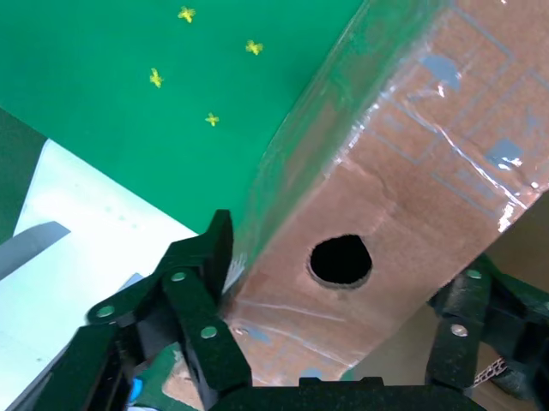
Measure the straight-line distance from the spot at (184, 205) to the spot at (270, 99). Measure in cm.
Answer:
16.2
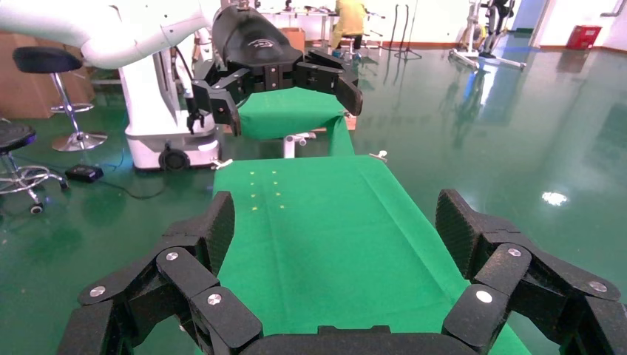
Measure the straight-line distance from the spot at (552, 92) to the spot at (78, 137). Measure in cm.
Answer:
440.2
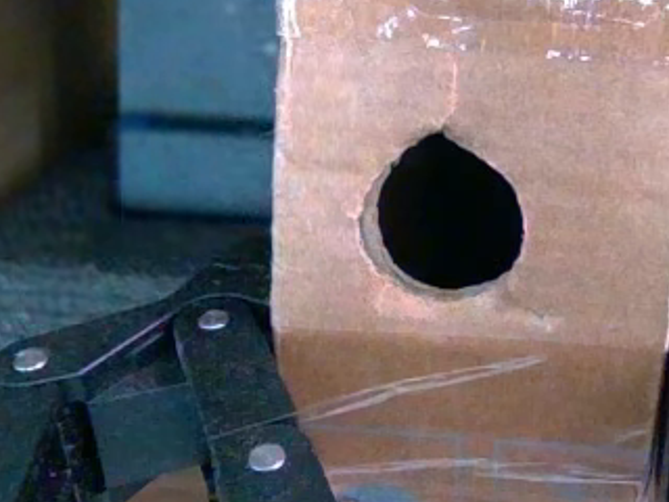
Measure the straight-line distance from the spot at (626, 38) to the spot at (523, 72). Measure in cm.
Answer:
1.2
